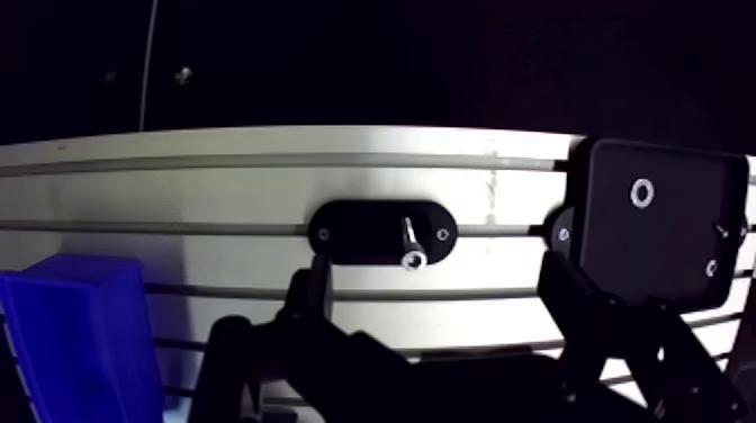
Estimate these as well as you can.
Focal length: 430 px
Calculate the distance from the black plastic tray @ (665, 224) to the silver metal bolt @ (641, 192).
Approx. 4.2 centimetres.
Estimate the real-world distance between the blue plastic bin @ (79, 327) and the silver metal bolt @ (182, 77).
Approx. 23.9 centimetres.
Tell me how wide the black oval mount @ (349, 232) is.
Approx. 4.5 centimetres.
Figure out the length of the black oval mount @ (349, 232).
Approx. 10.4 centimetres.
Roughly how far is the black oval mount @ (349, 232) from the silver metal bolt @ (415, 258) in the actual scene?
Approx. 5.8 centimetres.
